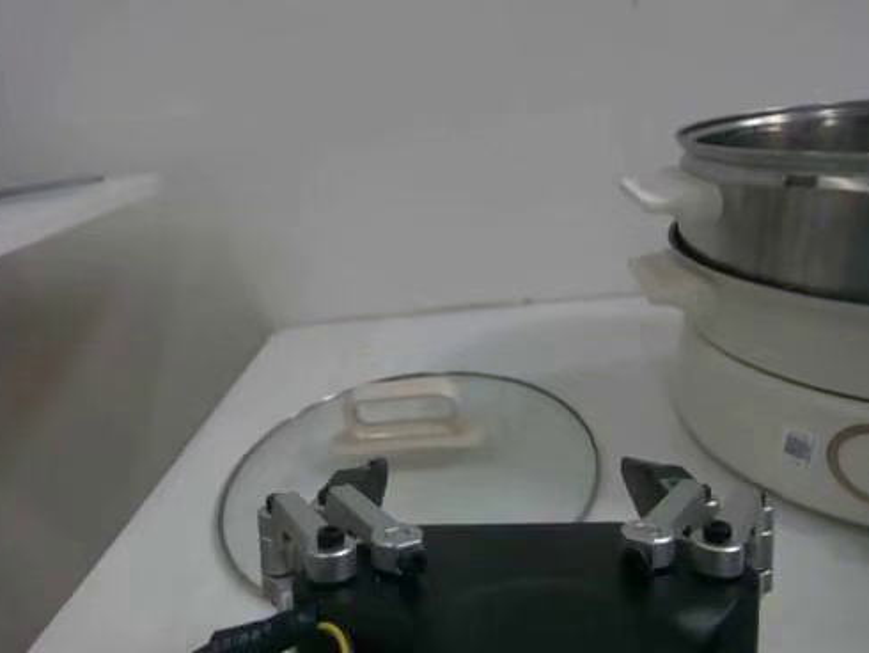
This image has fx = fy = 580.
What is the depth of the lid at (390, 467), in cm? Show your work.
True size ≈ 28.8 cm
Endpoints: (220, 502), (587, 428)
Apparent size = √((587 − 220)² + (502 − 428)²) = 374 px
Distance from the camera = focal length × true size ÷ apparent size = 580 × 28.8 ÷ 374 = 44.7 cm
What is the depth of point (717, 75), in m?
0.627
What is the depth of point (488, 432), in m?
0.479
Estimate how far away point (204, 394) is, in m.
0.772
